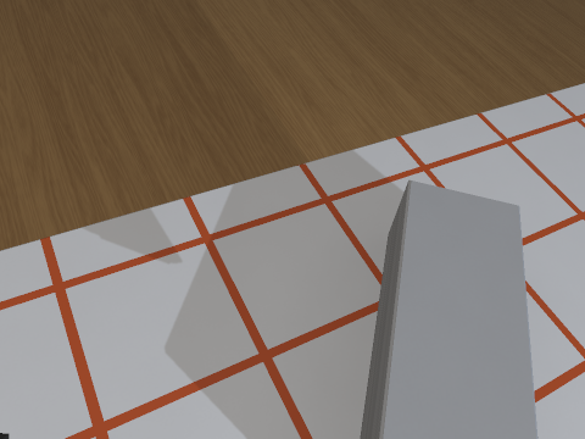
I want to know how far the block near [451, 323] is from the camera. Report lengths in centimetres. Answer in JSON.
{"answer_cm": 15}
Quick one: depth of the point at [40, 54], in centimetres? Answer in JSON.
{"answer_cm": 136}
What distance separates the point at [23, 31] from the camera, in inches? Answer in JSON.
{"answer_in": 56}
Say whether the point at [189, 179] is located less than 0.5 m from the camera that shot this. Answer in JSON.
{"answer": false}
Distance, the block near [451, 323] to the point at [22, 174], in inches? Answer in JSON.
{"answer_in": 44}
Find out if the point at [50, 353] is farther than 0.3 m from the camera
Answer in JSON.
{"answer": false}
